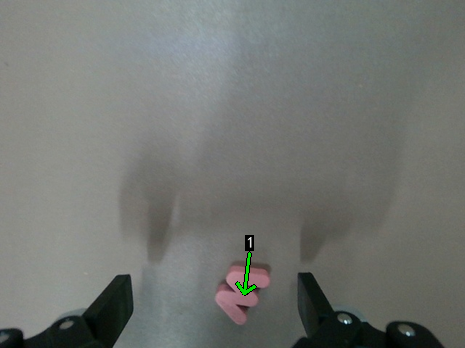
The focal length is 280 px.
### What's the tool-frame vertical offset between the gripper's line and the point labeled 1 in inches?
You need 0.5 inches down.

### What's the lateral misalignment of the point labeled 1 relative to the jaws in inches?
Roughly 0.7 inches right.

